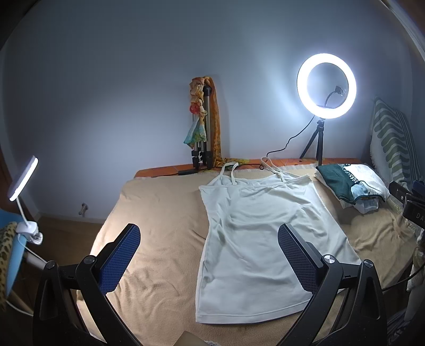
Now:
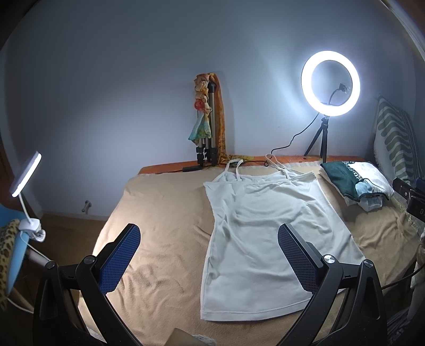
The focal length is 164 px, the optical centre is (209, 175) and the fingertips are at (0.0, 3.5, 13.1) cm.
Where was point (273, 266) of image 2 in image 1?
[269, 269]
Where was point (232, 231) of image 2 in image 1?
[227, 235]
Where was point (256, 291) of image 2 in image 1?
[252, 294]
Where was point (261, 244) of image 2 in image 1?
[256, 248]
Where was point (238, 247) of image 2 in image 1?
[233, 251]
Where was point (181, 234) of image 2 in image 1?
[176, 237]
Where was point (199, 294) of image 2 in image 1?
[194, 297]
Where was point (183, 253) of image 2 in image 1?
[178, 257]
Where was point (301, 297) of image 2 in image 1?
[297, 300]
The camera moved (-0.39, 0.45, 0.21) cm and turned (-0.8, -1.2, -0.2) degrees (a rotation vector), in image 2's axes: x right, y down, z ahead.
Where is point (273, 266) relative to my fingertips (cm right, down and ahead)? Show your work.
Match in image 1: (269, 269)
Lens distortion: too large to triangulate
Depth ~ 25.2 cm
Right of the camera ~ 12.0 cm
Down from the camera ~ 16.8 cm
From the fingertips = (right, down, depth) - fingertips = (12.0, 16.8, 25.2) - (0.0, 3.5, 13.1) = (12.0, 13.3, 12.1) cm
Would closing now pinch that exact spot? no
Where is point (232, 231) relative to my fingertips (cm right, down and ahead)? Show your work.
Match in image 1: (227, 235)
Lens distortion: small
Corrected for the turn = (227, 235) rotated by (0.8, 1.2, 0.2) degrees = (230, 233)
Parallax in x = 230 - 232 = -2 px, too small to triangulate
Depth ~ 33.7 cm
Right of the camera ~ 5.0 cm
Down from the camera ~ 12.0 cm
From the fingertips = (right, down, depth) - fingertips = (5.0, 12.0, 33.7) - (0.0, 3.5, 13.1) = (5.0, 8.5, 20.6) cm
Would closing now pinch that exact spot? no
